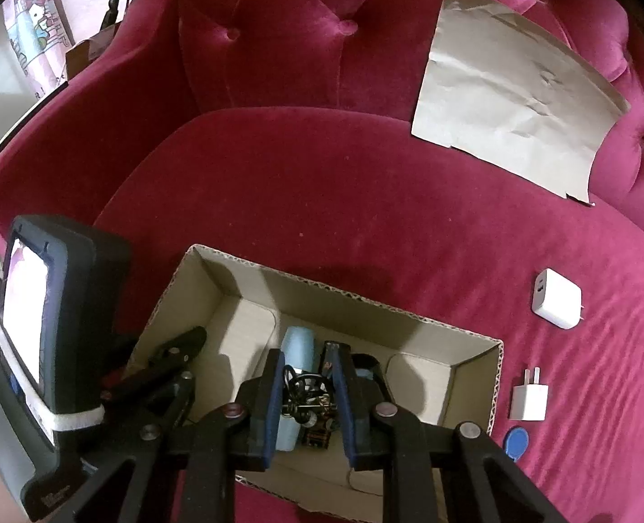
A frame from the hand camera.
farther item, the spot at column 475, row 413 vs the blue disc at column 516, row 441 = the blue disc at column 516, row 441
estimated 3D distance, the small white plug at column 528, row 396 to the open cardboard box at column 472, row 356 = 7.3 cm
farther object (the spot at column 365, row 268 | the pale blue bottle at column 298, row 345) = the spot at column 365, row 268
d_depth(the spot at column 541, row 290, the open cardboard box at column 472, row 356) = 3.9 cm
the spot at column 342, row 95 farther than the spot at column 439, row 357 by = 18.5 cm
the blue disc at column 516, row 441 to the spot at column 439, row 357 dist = 11.2 cm
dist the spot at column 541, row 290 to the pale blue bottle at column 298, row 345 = 22.4 cm
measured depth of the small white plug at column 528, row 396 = 15.2 cm
